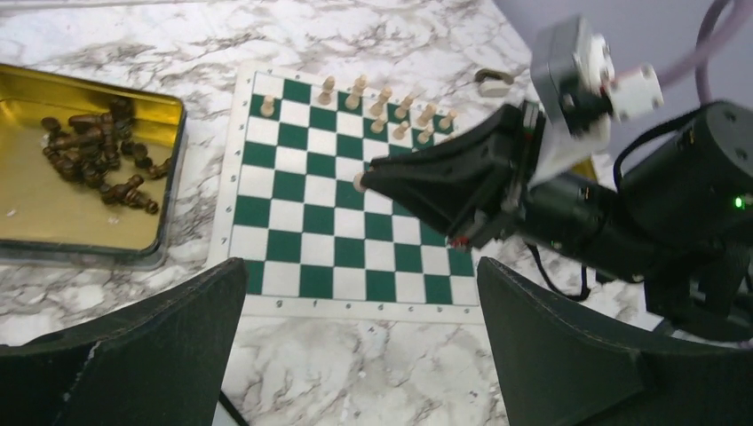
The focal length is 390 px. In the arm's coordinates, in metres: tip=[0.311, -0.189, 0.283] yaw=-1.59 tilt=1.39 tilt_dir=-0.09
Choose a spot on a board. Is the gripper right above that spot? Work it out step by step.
Board: at (349, 261)
Spot straight below the gripper: (275, 365)
Error right in the image ≈ 0.069 m
Error up in the image ≈ 0.114 m
Image right, in the arm's axes = (cos(yaw), sin(yaw)) = (cos(-1.59), sin(-1.59)) = (-0.019, -1.000)
Image up, in the arm's axes = (-sin(yaw), cos(yaw)) = (1.000, -0.019)
Move = error right · image right + error up · image up = 0.069 · (-0.019, -1.000) + 0.114 · (1.000, -0.019) = (0.113, -0.071) m
New position = tip + move = (0.311, -0.189) + (0.113, -0.071) = (0.424, -0.260) m
Length of the move = √(0.113² + (-0.071)²) = 0.133 m
Lined up (within 0.02 m)? 0.133 ≥ 0.02, so no
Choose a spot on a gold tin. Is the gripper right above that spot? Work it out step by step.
Gold tin: at (61, 230)
Spot straight below the gripper: (275, 365)
Error right in the image ≈ -0.205 m
Error up in the image ≈ 0.105 m
Image right, in the arm's axes = (cos(yaw), sin(yaw)) = (cos(-1.59), sin(-1.59)) = (-0.019, -1.000)
Image up, in the arm's axes = (-sin(yaw), cos(yaw)) = (1.000, -0.019)
Move = error right · image right + error up · image up = -0.205 · (-0.019, -1.000) + 0.105 · (1.000, -0.019) = (0.109, 0.203) m
New position = tip + move = (0.311, -0.189) + (0.109, 0.203) = (0.420, 0.014) m
Length of the move = √(0.109² + 0.203²) = 0.230 m
Lined up (within 0.02 m)? 0.230 ≥ 0.02, so no
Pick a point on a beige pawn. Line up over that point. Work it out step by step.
Beige pawn: at (325, 97)
Spot straight below the gripper: (275, 365)
Error right in the image ≈ 0.023 m
Error up in the image ≈ 0.346 m
Image right, in the arm's axes = (cos(yaw), sin(yaw)) = (cos(-1.59), sin(-1.59)) = (-0.019, -1.000)
Image up, in the arm's axes = (-sin(yaw), cos(yaw)) = (1.000, -0.019)
Move = error right · image right + error up · image up = 0.023 · (-0.019, -1.000) + 0.346 · (1.000, -0.019) = (0.346, -0.030) m
New position = tip + move = (0.311, -0.189) + (0.346, -0.030) = (0.657, -0.219) m
Length of the move = √(0.346² + (-0.030)²) = 0.347 m
Already lined up (within 0.02 m)? 0.347 ≥ 0.02, so no
